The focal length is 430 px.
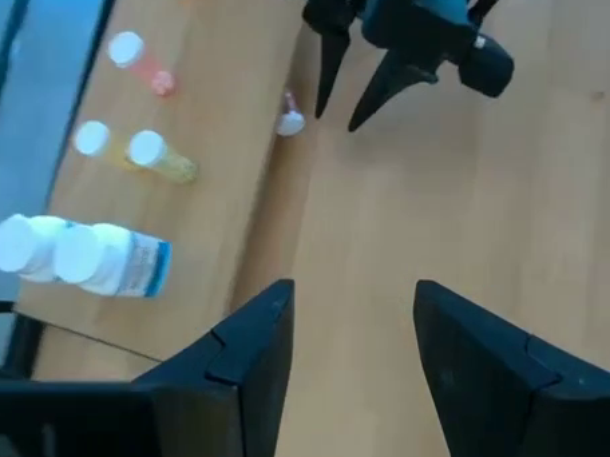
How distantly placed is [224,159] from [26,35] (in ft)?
5.679

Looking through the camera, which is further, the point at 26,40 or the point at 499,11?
the point at 26,40

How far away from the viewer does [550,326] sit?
33.0cm

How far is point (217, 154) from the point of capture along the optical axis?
0.388 metres

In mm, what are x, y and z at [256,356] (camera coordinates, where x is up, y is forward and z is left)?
(-20, 69, 8)

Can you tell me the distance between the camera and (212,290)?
0.358 metres

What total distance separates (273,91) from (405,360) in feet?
0.840

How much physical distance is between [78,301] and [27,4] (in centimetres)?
180.0

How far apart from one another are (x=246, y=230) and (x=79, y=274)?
12.9 cm

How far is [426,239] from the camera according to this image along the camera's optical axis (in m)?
0.369

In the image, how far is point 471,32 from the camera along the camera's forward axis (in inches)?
10.08

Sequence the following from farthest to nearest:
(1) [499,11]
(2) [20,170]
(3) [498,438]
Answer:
(2) [20,170], (1) [499,11], (3) [498,438]

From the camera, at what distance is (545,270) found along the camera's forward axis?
34.0cm

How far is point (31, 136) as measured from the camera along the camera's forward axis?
1.545 meters

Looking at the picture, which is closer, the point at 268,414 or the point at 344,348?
the point at 268,414

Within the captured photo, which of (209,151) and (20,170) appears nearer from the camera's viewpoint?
(209,151)

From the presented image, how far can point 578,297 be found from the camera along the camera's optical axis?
1.082 feet

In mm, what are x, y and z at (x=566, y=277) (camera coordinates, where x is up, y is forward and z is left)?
(-39, 335, -207)

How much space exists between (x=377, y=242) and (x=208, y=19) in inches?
10.43

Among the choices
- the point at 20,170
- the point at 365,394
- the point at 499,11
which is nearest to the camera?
the point at 365,394

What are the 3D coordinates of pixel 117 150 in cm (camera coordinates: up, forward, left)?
(7.2, 39.9, 17.2)

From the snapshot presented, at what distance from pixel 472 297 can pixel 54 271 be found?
328mm

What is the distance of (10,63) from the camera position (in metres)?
1.641
